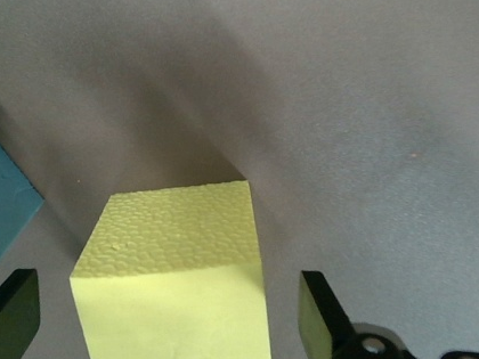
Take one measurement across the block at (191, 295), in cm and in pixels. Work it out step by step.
True size ≈ 5.9 cm
Edge pixels: (78, 307), (262, 288)
Apparent size = sqrt((262 - 78)^2 + (307 - 288)^2) = 185 px
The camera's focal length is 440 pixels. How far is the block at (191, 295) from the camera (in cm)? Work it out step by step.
Depth = focal length * true size / apparent size = 440 * 5.9 / 185 = 14.0 cm
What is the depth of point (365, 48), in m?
0.169
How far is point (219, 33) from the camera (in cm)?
17.0
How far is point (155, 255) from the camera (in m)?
0.144
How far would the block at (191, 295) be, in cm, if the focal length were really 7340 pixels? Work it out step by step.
Depth = focal length * true size / apparent size = 7340 * 5.9 / 185 = 234.1 cm
